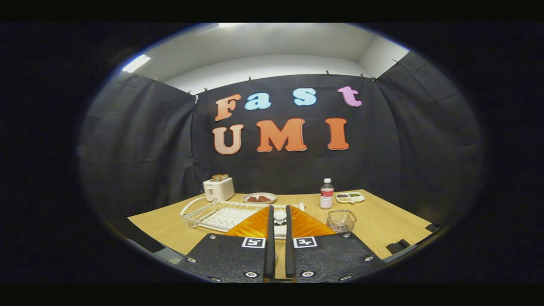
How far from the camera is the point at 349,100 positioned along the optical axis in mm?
840

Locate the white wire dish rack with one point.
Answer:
(221, 214)

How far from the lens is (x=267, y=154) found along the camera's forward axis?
95.4 centimetres

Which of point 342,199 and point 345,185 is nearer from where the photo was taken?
point 342,199

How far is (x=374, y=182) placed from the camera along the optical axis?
79.6cm

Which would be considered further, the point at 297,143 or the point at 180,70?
the point at 180,70

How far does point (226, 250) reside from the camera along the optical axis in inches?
2.32

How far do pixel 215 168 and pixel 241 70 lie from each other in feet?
3.870

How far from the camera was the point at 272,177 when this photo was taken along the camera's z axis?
3.098 feet

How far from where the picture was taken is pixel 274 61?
1.129m

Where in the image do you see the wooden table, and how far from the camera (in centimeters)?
[382,221], 36.3 centimeters

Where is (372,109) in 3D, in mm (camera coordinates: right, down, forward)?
(738, -426, 797)

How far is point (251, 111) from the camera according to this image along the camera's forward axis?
3.236ft

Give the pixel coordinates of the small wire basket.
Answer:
[341, 220]

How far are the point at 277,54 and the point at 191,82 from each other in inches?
44.17

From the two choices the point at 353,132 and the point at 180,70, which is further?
the point at 180,70

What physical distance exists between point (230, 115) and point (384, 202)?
4.122 feet

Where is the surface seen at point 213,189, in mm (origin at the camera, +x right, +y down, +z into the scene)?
(-336, 194, 698)

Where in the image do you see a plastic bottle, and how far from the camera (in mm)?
(326, 194), 560 mm

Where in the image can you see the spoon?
[279, 216]

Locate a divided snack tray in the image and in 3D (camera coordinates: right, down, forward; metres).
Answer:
(349, 196), at (0.424, 0.250, 0.682)

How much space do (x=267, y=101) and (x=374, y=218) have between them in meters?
1.050

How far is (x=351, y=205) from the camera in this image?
586 millimetres
